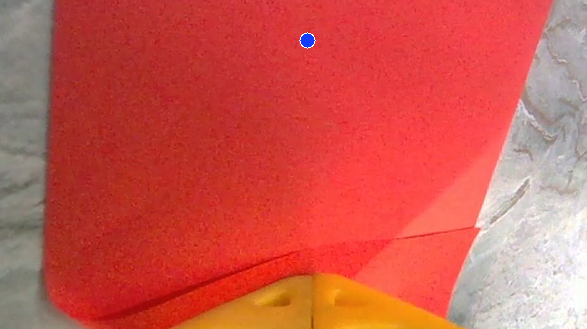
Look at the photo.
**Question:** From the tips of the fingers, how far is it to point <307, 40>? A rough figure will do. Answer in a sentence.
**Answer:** Point <307, 40> sits 2 inches from the gripper's fingertips.

